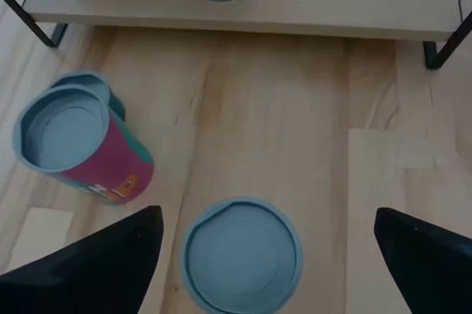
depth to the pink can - 19.6 centimeters
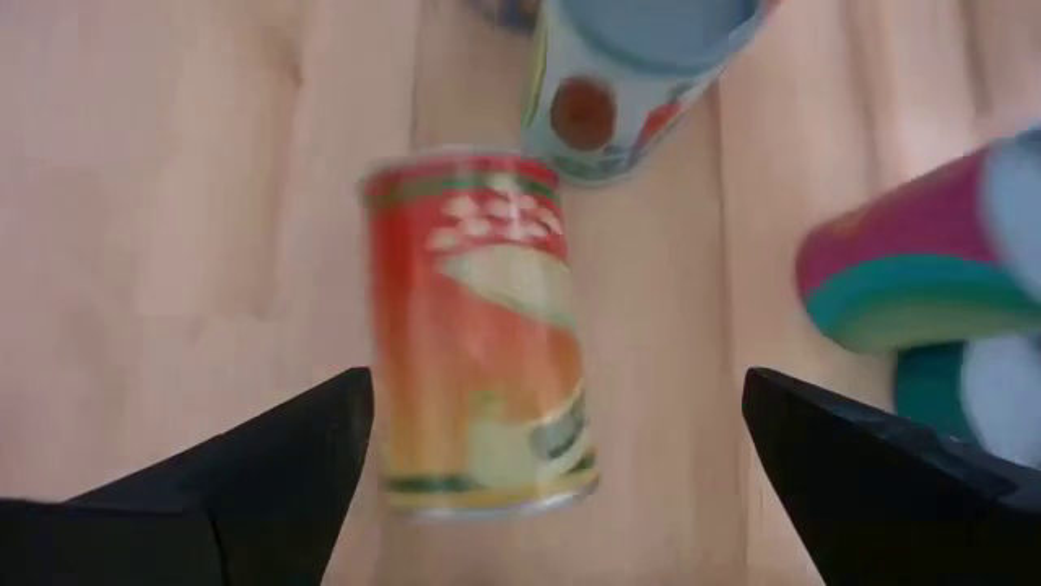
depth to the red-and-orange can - 13.7 centimeters
